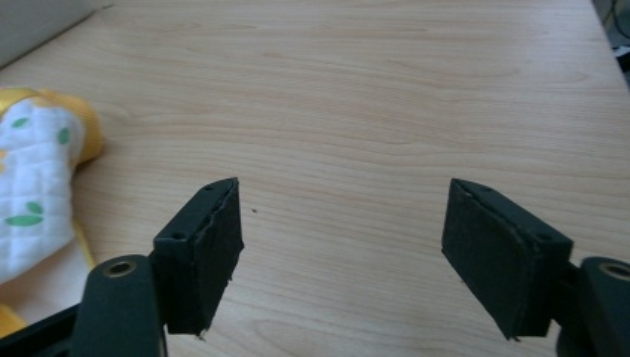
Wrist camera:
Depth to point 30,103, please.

18.8 centimeters.

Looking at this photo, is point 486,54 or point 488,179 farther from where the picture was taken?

Point 486,54.

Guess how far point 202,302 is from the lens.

6.9 centimeters.

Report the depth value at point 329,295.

14.9 centimeters.

